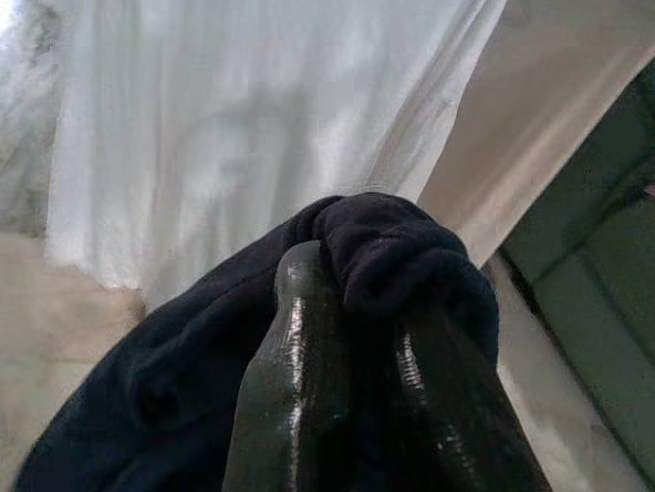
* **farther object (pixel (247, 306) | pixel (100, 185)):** pixel (100, 185)
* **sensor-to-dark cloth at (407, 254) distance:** 69 mm
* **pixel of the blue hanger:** no blue hanger visible
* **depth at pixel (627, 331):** 854 mm
